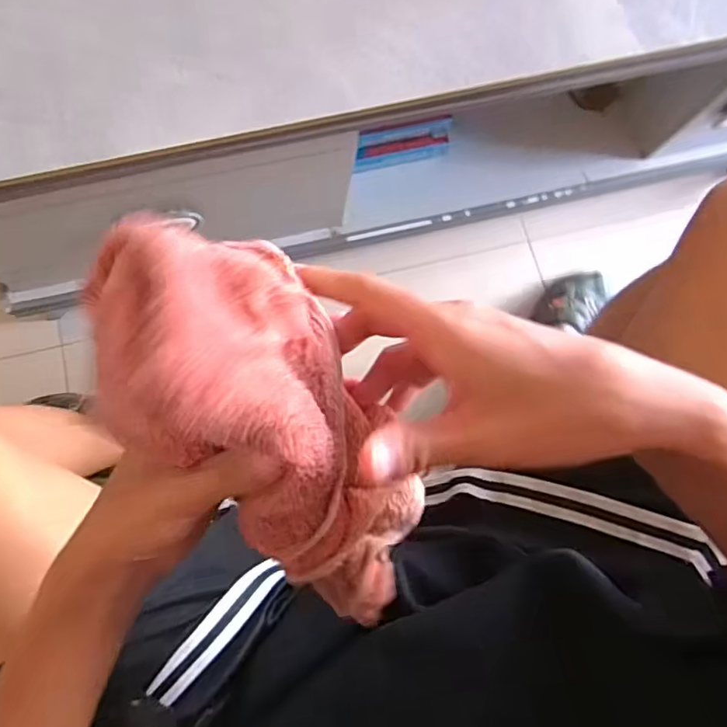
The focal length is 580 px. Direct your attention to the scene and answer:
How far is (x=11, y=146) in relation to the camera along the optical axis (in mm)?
464

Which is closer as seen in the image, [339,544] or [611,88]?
[339,544]

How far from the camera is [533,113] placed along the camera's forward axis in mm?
850

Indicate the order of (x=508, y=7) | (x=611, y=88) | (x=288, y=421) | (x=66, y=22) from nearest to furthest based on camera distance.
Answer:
1. (x=288, y=421)
2. (x=66, y=22)
3. (x=508, y=7)
4. (x=611, y=88)

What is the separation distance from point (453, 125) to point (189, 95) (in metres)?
0.46

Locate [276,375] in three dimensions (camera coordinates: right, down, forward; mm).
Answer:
(-34, 4, 215)

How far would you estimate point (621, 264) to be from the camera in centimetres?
93.4

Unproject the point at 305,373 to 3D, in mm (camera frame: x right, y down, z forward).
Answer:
(-27, 4, 252)

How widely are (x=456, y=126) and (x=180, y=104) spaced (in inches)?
18.58

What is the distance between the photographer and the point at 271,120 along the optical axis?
1.631 ft

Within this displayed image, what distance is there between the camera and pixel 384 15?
0.53 metres

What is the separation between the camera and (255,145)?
517 mm

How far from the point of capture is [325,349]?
0.28m

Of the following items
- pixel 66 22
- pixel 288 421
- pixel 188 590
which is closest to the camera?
pixel 288 421

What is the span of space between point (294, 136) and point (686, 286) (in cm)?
35.6

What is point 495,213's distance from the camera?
882mm

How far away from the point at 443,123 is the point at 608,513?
0.60 metres

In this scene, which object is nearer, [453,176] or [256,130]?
[256,130]

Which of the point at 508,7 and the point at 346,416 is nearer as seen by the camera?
the point at 346,416

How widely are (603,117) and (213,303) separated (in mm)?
890

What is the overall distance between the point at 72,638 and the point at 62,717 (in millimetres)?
43

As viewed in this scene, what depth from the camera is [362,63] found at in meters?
0.52

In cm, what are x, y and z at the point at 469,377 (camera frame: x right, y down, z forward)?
(4.0, 0.5, 23.3)
